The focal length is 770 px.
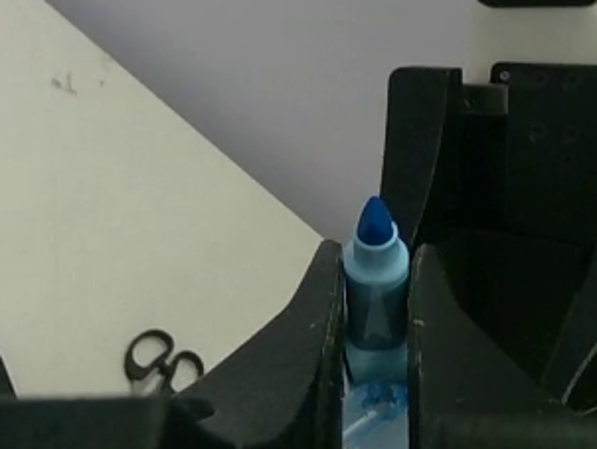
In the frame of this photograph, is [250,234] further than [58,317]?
Yes

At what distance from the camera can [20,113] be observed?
70.1 cm

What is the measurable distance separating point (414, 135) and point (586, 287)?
67mm

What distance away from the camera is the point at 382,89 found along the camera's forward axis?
31.36 inches

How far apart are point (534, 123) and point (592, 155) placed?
0.02m

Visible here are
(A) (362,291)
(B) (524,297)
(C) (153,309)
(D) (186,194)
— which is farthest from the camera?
(D) (186,194)

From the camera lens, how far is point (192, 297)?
2.172 ft

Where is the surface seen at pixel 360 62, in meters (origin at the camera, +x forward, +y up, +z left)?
(0.794, 0.169, -0.065)

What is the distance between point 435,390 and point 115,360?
1.697ft

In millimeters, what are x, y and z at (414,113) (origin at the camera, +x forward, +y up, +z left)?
(219, 32, -34)

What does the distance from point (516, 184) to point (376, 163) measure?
621mm

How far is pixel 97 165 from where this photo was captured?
2.337 feet

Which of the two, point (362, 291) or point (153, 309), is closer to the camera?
point (362, 291)

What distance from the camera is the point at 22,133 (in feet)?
2.25

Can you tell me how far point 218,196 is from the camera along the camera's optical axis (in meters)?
0.78

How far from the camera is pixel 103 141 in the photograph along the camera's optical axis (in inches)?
29.19

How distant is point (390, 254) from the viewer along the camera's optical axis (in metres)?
0.12

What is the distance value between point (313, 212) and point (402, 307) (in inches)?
29.41

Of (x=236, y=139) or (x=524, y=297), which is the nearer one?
(x=524, y=297)

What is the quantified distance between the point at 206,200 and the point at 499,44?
1.857 ft

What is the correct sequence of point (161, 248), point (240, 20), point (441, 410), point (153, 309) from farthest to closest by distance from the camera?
point (240, 20) > point (161, 248) > point (153, 309) > point (441, 410)

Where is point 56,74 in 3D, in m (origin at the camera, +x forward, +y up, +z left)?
(0.772, 0.145, 0.228)

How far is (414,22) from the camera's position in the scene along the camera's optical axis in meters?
0.76
